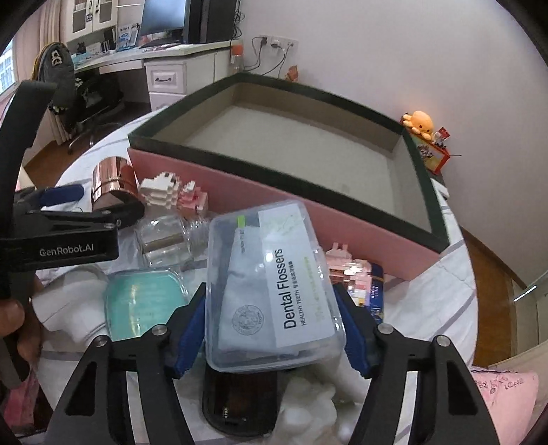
- Is the teal case seen at (x=141, y=301) less than 6 inches away from where the picture was taken? Answer yes or no.
- yes
- Is the dark gadget seen at (x=239, y=403) less than 7.2 inches away from where the picture was taken? Answer yes or no.
- yes
- Is the cup seen at (x=111, y=182) less than 3.3 inches away from where the picture was taken? Answer yes or no.
- no
